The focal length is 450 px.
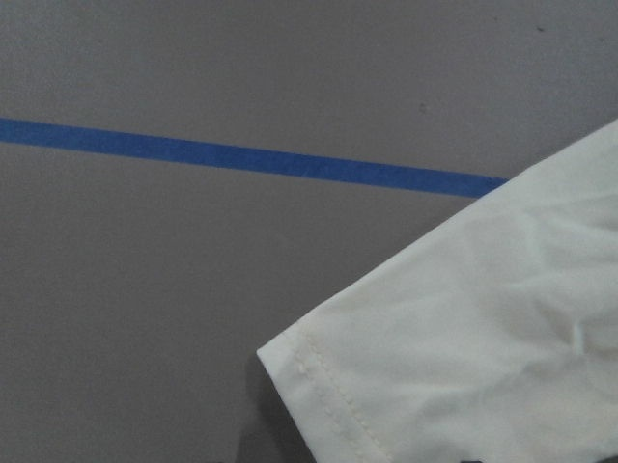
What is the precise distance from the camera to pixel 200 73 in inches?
7.41

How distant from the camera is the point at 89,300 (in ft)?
0.538

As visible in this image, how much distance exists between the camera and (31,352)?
0.520ft

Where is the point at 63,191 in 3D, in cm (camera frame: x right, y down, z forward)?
(-9.5, -1.7, 17.3)

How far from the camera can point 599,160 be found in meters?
0.184

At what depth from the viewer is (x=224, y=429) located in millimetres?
156

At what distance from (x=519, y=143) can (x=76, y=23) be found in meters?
0.194

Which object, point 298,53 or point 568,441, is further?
point 298,53

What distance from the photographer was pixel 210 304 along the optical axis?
0.544 feet

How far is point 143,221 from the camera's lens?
17.2 centimetres

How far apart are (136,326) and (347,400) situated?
7.9 cm

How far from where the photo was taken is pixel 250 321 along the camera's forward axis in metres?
0.165

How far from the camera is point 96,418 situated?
155 millimetres

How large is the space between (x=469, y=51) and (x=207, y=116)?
0.118 metres

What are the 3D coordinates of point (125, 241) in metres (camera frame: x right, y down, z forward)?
(-0.070, 0.003, 0.170)

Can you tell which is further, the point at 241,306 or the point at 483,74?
the point at 483,74

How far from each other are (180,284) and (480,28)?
0.558ft

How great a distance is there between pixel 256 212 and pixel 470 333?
91mm

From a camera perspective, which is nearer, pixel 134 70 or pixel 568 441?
pixel 568 441

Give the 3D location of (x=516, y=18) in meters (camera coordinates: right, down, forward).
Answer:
(0.094, -0.098, 0.203)
